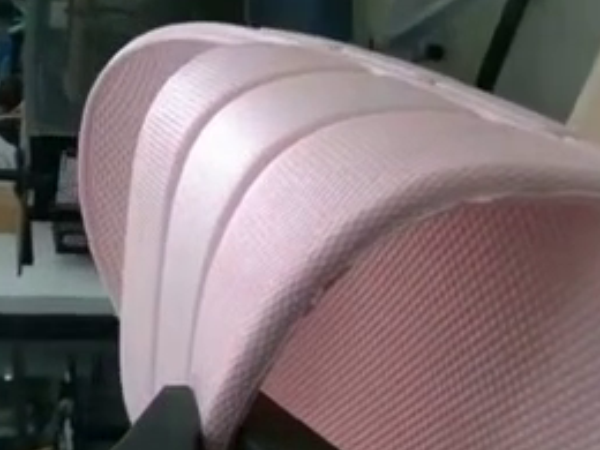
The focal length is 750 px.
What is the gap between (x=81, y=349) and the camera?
200.11 inches

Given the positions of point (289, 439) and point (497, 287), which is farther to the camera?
point (497, 287)

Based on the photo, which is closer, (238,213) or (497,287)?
(238,213)

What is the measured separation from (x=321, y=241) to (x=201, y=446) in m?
0.03

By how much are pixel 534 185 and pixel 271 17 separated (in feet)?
6.42

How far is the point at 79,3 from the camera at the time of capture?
207.5cm

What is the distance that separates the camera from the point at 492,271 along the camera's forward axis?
0.480ft

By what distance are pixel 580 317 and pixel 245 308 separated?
73mm

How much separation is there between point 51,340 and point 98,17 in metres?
3.60

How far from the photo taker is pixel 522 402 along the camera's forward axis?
14.6 cm

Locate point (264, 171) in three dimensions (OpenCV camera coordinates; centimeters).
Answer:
(-0.5, -0.7, 10.4)

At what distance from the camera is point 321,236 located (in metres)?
0.09

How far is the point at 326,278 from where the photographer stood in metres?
0.09

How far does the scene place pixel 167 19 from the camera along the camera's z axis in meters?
2.11

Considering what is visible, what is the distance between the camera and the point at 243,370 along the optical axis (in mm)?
88

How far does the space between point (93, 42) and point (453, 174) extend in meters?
2.13

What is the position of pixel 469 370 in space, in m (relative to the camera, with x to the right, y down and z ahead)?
(0.031, 0.028, 0.150)

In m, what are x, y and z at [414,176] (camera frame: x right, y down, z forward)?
(0.012, -0.005, 0.089)

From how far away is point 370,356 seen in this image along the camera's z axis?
0.509 feet
